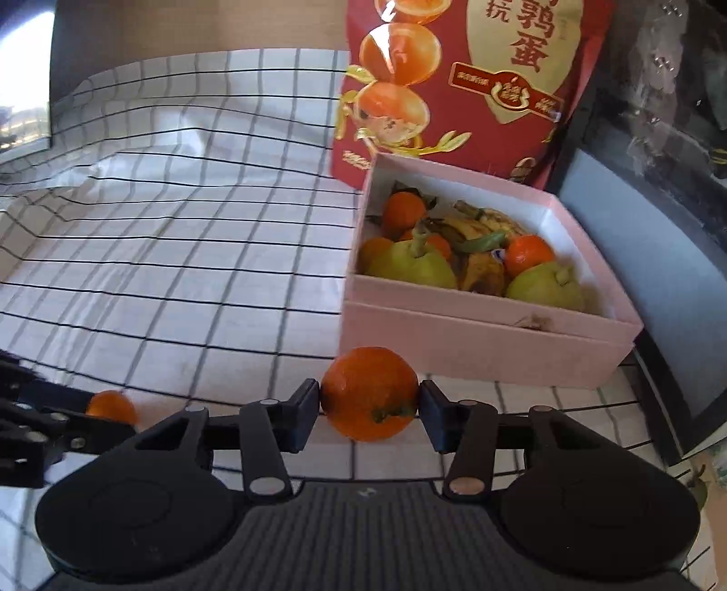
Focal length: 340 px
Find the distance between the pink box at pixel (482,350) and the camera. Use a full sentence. The pink box at pixel (482,350) appears at a camera distance of 18.2 centimeters.
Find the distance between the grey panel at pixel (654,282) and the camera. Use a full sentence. The grey panel at pixel (654,282) appears at a camera distance of 20.1 centimeters.
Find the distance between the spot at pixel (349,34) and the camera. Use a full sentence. The spot at pixel (349,34) appears at a camera distance of 27.3 centimeters.
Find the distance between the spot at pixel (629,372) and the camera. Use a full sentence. The spot at pixel (629,372) appears at a camera distance of 22.3 centimeters.
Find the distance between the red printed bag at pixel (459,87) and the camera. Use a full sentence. The red printed bag at pixel (459,87) appears at a camera distance of 26.3 centimeters.
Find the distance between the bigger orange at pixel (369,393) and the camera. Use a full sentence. The bigger orange at pixel (369,393) appears at a camera distance of 11.9 centimeters.
